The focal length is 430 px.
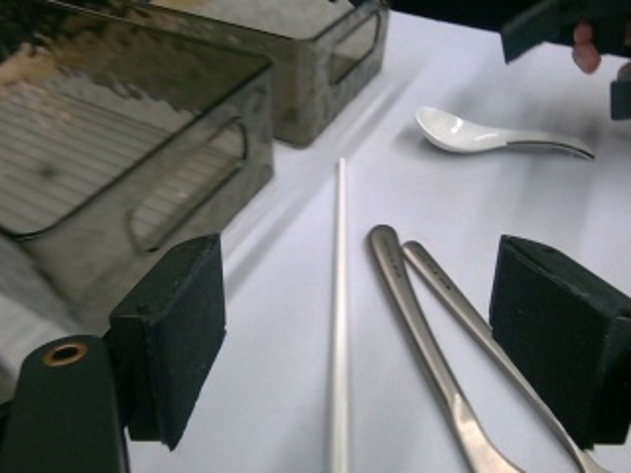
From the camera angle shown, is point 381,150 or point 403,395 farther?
point 381,150

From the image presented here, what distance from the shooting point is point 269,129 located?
0.253m

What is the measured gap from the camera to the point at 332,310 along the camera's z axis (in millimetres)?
214

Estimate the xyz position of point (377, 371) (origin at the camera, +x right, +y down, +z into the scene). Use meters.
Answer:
(0.028, 0.061, 0.193)

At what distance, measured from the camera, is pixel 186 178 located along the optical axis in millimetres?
271

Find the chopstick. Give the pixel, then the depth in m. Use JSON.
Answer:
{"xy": [340, 326], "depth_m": 0.208}

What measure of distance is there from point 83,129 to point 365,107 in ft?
0.700

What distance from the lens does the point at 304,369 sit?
0.193 meters

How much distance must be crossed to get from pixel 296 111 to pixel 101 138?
142 millimetres

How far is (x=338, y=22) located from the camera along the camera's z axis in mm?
274

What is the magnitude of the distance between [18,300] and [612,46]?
0.378 metres

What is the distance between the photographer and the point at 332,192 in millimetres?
274

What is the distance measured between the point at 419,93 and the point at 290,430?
0.945 feet

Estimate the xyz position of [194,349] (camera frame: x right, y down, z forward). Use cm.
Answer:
(-2.3, 2.1, 8.1)

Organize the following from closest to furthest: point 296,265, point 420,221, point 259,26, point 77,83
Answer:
point 296,265 < point 420,221 < point 77,83 < point 259,26

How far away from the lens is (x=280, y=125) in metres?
0.297

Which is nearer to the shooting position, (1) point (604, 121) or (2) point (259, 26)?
(1) point (604, 121)

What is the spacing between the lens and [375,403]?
18.3 cm
